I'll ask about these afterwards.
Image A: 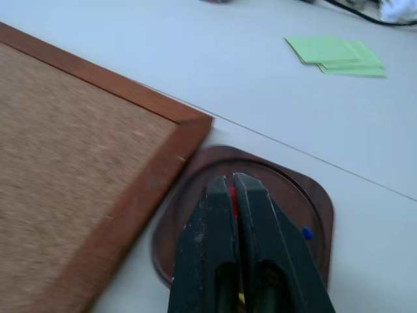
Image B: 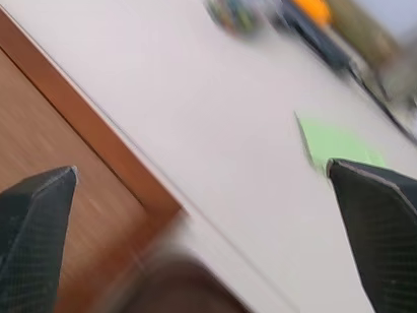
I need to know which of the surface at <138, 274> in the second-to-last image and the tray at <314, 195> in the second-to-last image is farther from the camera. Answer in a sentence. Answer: Looking at the surface at <138, 274> in the second-to-last image and the tray at <314, 195> in the second-to-last image, the one further back is the tray at <314, 195> in the second-to-last image.
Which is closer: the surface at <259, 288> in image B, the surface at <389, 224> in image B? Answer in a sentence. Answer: The nearer to the camera, of the surface at <259, 288> in image B and the surface at <389, 224> in image B, is the surface at <389, 224> in image B.
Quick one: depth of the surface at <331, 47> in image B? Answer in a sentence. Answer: The surface at <331, 47> in image B sits 19.5 inches from the camera.
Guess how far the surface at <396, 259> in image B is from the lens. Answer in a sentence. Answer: The surface at <396, 259> in image B lies at roughly 3.1 inches from the camera.
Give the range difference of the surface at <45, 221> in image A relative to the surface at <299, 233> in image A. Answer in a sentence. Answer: The offset in depth of the surface at <45, 221> in image A relative to the surface at <299, 233> in image A is 2.2 inches.
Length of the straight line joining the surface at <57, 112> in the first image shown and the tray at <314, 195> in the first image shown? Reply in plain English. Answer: Straight-line distance, the surface at <57, 112> in the first image shown to the tray at <314, 195> in the first image shown: 6.6 inches.
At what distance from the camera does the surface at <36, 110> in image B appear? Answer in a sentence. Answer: Relative to the camera, the surface at <36, 110> in image B sits at a depth of 7.7 inches.
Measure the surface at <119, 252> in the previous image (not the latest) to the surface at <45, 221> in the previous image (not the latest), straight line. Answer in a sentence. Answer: Taking depth into account, the surface at <119, 252> in the previous image (not the latest) and the surface at <45, 221> in the previous image (not the latest) are 1.5 inches apart.
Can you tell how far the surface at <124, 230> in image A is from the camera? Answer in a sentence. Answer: Seen from the camera, the surface at <124, 230> in image A lies at a depth of 4.8 inches.
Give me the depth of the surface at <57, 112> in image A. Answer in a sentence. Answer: The surface at <57, 112> in image A has a depth from the camera of 6.4 inches.
